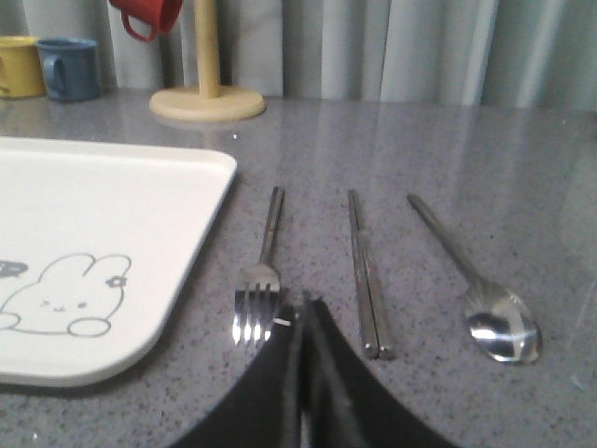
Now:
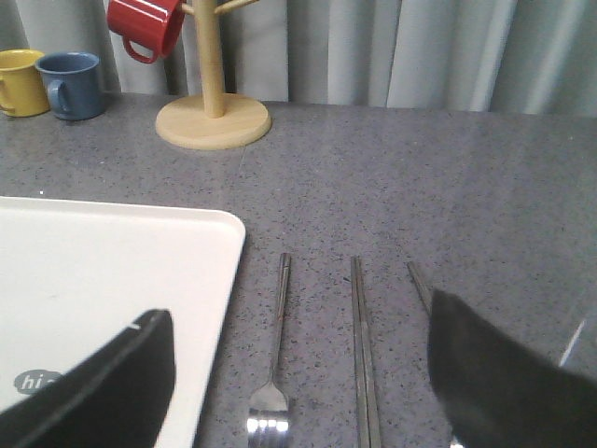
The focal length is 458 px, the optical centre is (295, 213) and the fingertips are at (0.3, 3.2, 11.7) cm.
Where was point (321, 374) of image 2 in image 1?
[317, 271]
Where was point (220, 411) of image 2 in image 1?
[204, 295]
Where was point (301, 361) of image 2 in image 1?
[295, 261]
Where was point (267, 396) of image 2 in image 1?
[256, 272]
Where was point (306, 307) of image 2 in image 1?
[300, 224]
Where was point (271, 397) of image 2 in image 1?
[261, 273]
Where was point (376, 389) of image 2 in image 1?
[378, 281]
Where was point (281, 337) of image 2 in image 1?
[273, 241]
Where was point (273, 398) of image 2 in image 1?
[263, 273]
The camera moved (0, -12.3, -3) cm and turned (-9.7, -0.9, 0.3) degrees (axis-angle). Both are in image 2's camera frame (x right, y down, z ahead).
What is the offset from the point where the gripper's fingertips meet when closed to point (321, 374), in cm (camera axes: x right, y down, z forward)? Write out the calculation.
Same point in image 1: (317, 271)
Lens distortion: small
Without the rotation = (317, 271) rotated by (9.7, 0.9, -0.3) degrees = (324, 193)
Disparity in y = 193 - 374 = -181 px
Pixels from centre = 193 - 213 = -20 px
Depth = (focal length · move down - pixels from centre · move ahead) / disparity = (458 · (-12.3) - (-20) · (-3)) / (-181) = (-5633.4 - 60) / (-181) = -5693.4 / (-181) = 31.5 cm
Right of the camera = (x - centre x) · depth / focal length = (321 - 295) · 31.5 / 458 = 1.8 cm
Down from the camera = (y - centre y) · depth / focal length = (374 - 213) · 31.5 / 458 = 11.1 cm
Offset = (right, down, depth) - fingertips = (1.8, 11.1, 31.5) - (0.3, 3.2, 11.7) = (1.5, 7.9, 19.8) cm
Would closing now pinch that exact spot? no
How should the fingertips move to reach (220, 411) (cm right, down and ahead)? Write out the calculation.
Same point in image 1: (204, 295)
Lens distortion: small
Without the rotation = (204, 295) rotated by (9.7, 0.9, -0.3) degrees = (213, 217)
Disparity in y = 217 - 411 = -194 px
Pixels from centre = 217 - 213 = 4 px
Depth = (focal length · move down - pixels from centre · move ahead) / disparity = (458 · (-12.3) - 4 · (-3)) / (-194) = (-5633.4 - (-12)) / (-194) = -5621.4 / (-194) = 29.0 cm
Right of the camera = (x - centre x) · depth / focal length = (220 - 295) · 29.0 / 458 = -4.7 cm
Down from the camera = (y - centre y) · depth / focal length = (411 - 213) · 29.0 / 458 = 12.5 cm
Offset = (right, down, depth) - fingertips = (-4.7, 12.5, 29.0) - (0.3, 3.2, 11.7) = (-5.0, 9.3, 17.3) cm
Would closing now pinch that exact spot? no
